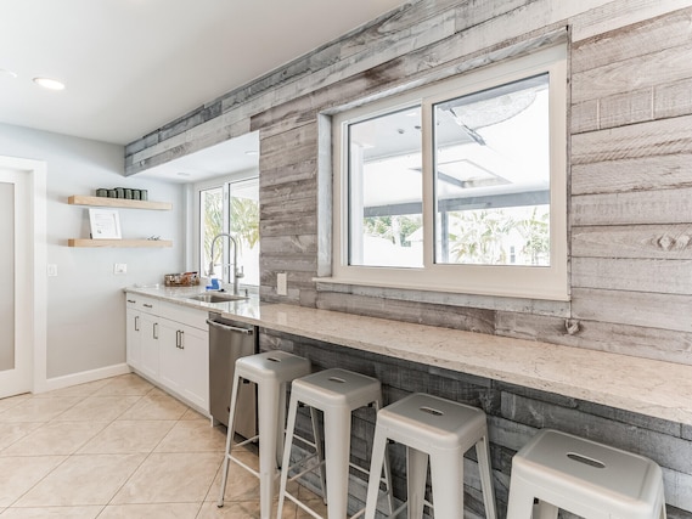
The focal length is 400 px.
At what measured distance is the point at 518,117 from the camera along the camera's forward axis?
1.63 metres

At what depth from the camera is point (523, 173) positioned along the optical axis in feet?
5.27

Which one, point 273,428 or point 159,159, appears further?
point 159,159

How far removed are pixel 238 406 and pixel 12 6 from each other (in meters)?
2.37

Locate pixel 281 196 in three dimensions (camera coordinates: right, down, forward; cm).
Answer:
(-40, -39, 248)

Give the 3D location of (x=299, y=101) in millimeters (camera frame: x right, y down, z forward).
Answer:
(-272, -927, 2340)

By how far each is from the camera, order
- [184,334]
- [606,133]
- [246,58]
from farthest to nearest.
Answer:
1. [184,334]
2. [246,58]
3. [606,133]

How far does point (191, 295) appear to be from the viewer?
3388 mm

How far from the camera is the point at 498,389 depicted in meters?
1.49

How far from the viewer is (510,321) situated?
1529 mm

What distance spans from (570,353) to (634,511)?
49 cm

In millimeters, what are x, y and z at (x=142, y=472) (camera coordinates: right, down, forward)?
(-1181, 1237, 2306)

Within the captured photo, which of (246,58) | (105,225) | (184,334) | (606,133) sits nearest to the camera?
(606,133)

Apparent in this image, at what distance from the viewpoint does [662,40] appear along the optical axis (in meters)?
1.22

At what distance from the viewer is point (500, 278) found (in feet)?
5.29

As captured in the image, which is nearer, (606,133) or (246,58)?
(606,133)

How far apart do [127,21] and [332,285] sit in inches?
64.6

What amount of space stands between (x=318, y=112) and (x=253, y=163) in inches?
57.5

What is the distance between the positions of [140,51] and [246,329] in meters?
1.69

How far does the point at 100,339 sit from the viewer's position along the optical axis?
389cm

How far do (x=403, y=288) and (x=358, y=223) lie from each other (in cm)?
57

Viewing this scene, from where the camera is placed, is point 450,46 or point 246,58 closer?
point 450,46

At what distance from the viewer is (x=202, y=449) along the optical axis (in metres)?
2.56
